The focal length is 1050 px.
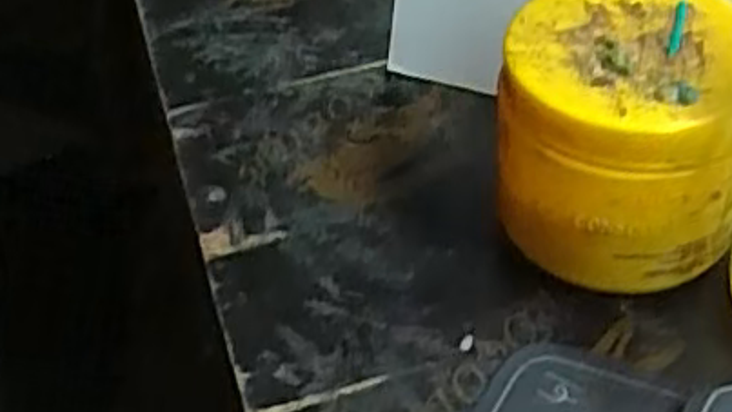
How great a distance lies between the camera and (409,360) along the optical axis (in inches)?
15.22

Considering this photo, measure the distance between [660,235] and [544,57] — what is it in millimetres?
73

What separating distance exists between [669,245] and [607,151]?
51mm

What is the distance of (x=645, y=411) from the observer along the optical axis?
364 mm

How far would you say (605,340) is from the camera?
38.3cm

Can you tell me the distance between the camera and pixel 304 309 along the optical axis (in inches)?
16.13

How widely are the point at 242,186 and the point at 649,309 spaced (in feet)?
0.59

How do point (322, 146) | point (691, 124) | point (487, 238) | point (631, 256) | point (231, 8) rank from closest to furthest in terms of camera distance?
point (691, 124) → point (631, 256) → point (487, 238) → point (322, 146) → point (231, 8)

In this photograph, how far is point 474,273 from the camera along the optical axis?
0.41 m

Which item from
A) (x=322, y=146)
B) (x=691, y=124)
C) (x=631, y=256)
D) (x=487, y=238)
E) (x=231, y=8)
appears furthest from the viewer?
(x=231, y=8)

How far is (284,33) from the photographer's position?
0.53 m

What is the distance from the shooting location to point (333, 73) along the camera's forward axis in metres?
0.50

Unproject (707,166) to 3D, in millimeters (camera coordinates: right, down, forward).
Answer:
(112, -13, 341)

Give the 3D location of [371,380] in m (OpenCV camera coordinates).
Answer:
(0.002, 0.062, 0.382)

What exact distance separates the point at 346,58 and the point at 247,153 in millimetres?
73

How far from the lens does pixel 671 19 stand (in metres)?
0.36

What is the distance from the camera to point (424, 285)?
41.1cm

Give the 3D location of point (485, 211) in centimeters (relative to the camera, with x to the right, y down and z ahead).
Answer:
(4.8, 0.2, 42.2)

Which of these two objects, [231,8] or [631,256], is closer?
[631,256]

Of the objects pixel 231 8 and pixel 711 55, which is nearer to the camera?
pixel 711 55

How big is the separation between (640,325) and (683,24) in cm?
11.1

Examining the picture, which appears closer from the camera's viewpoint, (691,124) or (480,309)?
(691,124)

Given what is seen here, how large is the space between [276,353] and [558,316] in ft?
0.34
